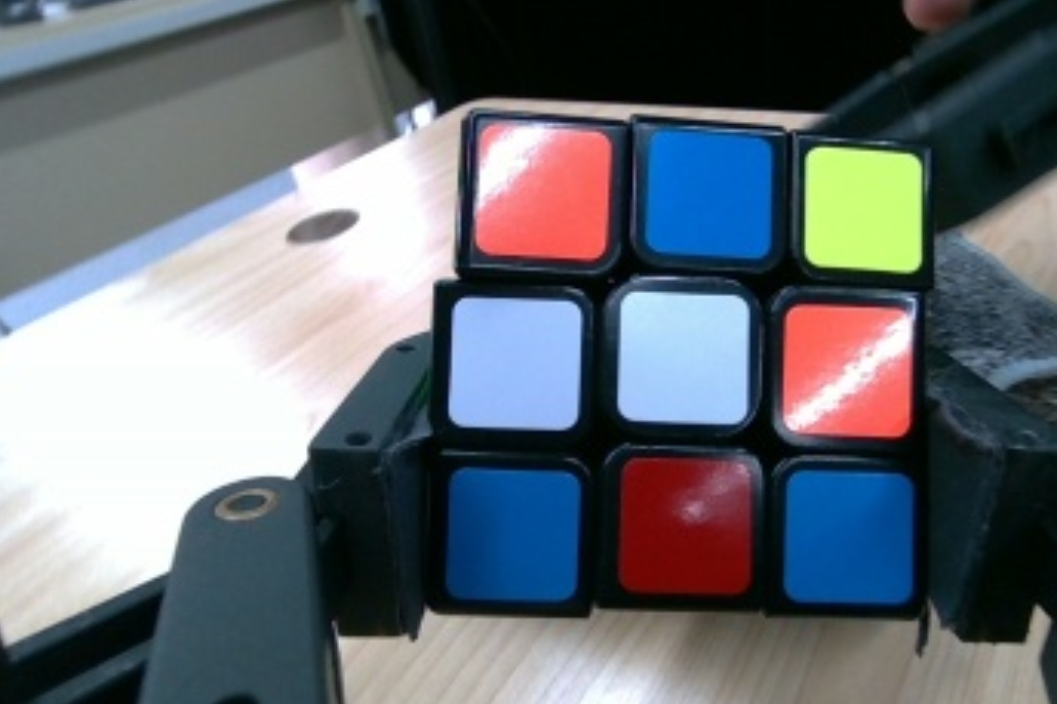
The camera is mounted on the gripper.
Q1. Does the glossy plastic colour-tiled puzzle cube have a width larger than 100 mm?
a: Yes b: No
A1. b

